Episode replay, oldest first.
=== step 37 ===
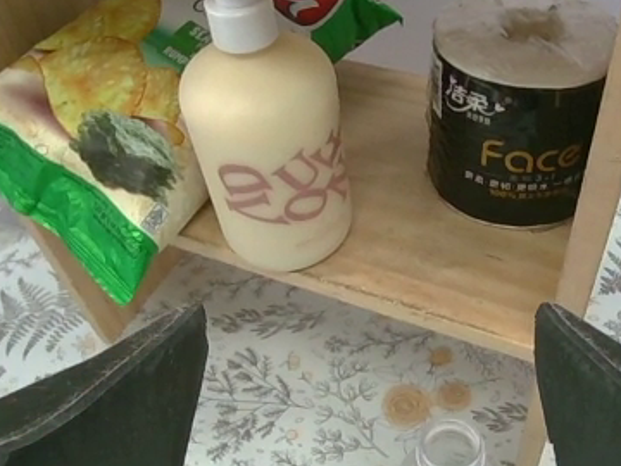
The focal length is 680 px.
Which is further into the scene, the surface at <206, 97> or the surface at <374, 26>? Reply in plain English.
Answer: Looks like the surface at <374, 26>.
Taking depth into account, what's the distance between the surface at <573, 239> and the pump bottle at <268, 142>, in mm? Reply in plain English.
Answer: I'd say 143 millimetres.
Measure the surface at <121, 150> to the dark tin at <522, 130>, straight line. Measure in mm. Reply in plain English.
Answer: roughly 219 millimetres
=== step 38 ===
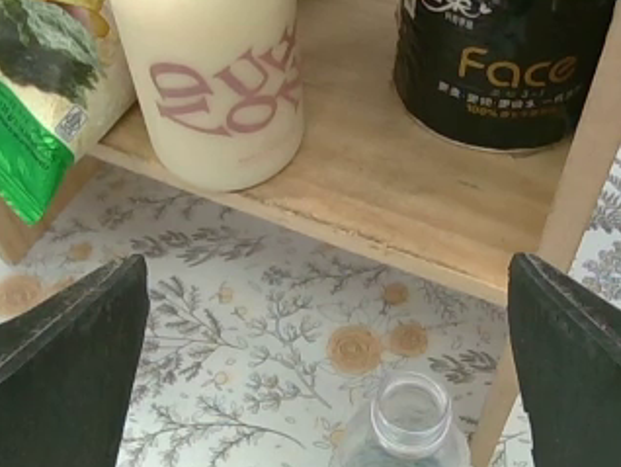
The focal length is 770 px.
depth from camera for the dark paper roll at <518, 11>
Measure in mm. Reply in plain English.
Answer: Somewhere near 313 millimetres.
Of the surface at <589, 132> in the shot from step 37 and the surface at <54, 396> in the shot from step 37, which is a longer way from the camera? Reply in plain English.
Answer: The farther one is the surface at <589, 132> in the shot from step 37.
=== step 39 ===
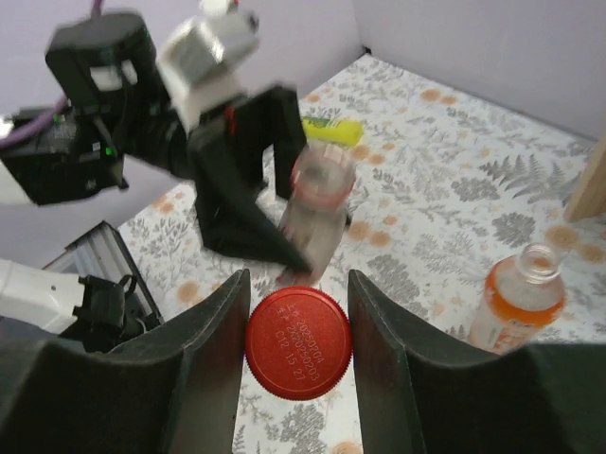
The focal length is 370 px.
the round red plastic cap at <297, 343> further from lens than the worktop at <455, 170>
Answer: no
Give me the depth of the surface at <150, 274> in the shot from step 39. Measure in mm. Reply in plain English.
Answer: 672 millimetres or so.
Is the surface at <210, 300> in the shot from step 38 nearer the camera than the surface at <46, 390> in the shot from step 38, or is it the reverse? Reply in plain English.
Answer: The surface at <46, 390> in the shot from step 38 is the nearer one.
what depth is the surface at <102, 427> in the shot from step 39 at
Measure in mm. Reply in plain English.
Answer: Around 47 millimetres.
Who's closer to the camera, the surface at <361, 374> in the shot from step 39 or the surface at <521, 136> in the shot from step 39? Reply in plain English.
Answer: Should be the surface at <361, 374> in the shot from step 39.
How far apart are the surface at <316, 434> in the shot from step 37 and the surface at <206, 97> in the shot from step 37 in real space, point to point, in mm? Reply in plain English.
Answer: Close to 330 millimetres.
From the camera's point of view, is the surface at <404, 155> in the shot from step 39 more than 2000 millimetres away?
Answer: no
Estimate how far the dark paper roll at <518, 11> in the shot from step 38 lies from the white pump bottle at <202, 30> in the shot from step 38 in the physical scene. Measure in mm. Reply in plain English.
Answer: It's about 131 millimetres.
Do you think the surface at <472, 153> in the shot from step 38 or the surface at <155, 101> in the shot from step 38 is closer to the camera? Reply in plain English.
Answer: The surface at <155, 101> in the shot from step 38 is in front.
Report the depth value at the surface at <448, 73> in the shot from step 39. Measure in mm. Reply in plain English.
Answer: Approximately 764 millimetres.
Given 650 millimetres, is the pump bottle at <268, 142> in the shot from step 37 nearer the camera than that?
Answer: yes
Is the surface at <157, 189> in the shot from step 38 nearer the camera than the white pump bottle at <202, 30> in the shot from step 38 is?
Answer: no
